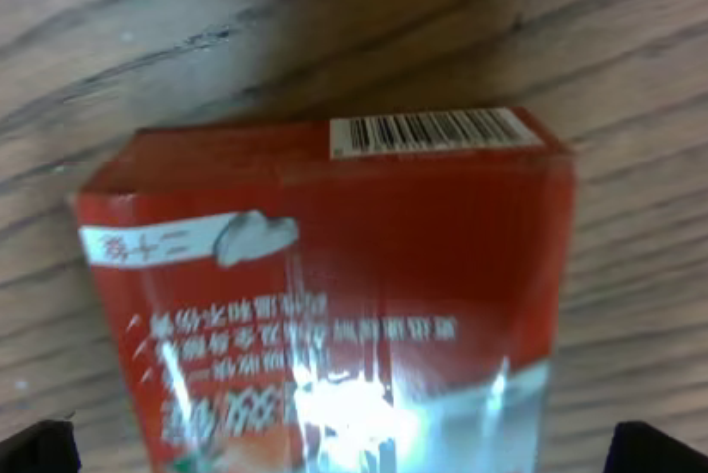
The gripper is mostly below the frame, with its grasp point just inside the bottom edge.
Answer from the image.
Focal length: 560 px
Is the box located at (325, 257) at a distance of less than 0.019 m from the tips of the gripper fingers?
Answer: No
